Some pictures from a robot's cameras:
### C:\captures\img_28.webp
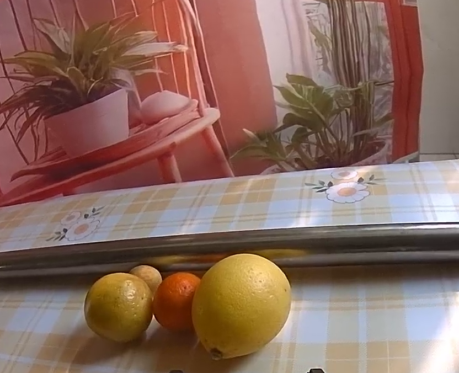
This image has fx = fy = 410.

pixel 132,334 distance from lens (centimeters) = 24.4
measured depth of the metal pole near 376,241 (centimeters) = 25.7
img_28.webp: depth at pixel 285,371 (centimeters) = 21.4
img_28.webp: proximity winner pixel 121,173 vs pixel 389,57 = pixel 121,173
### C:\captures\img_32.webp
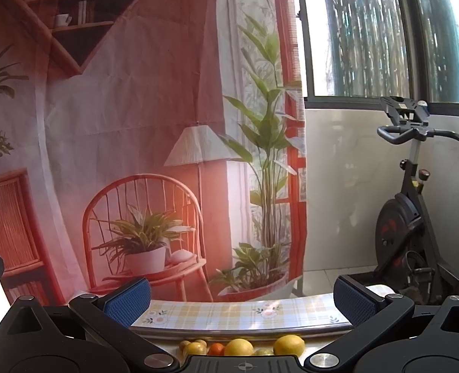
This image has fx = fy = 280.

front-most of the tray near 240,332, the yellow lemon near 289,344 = yellow lemon
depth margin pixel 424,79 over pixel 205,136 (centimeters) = 44.9
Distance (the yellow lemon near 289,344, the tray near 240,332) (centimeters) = 11.9
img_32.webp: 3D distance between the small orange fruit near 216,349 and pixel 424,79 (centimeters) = 183.1
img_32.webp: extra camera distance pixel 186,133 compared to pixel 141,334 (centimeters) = 33.2
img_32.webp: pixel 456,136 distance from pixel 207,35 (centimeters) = 112.1
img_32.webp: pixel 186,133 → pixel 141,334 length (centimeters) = 60.0
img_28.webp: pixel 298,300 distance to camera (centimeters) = 25.9
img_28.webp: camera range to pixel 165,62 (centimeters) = 66.4
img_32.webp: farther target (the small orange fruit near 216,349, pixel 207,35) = pixel 207,35
